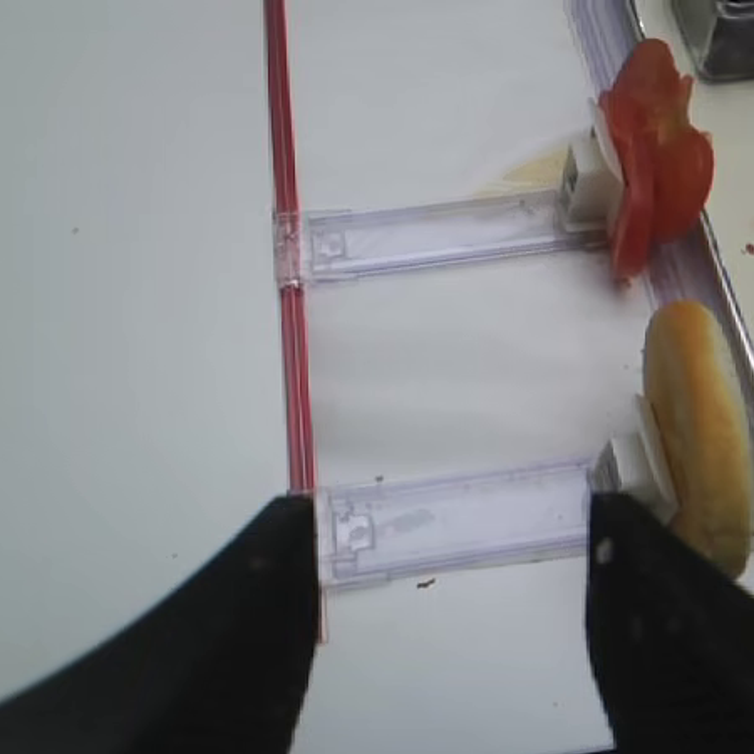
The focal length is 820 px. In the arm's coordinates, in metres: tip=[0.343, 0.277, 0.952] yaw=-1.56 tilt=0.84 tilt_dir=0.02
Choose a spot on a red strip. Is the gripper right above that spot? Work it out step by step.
Red strip: pixel (295, 325)
Where the gripper would land: (452, 687)
Gap right in the picture ≈ -0.068 m
Gap up in the picture ≈ 0.151 m
Picture right, in the arm's axes = (cos(yaw), sin(yaw)) = (cos(-1.56), sin(-1.56)) = (0.011, -1.000)
Picture up, in the arm's axes = (-sin(yaw), cos(yaw)) = (1.000, 0.011)
Move = gap right × picture right + gap up × picture up = -0.068 × (0.011, -1.000) + 0.151 × (1.000, 0.011) = (0.150, 0.070) m
Goal = tip + move = (0.343, 0.277) + (0.150, 0.070) = (0.493, 0.347) m
Length of the move = √(0.150² + 0.070²) = 0.166 m
Lined up (within 0.02 m)? 0.166 ≥ 0.02, so no
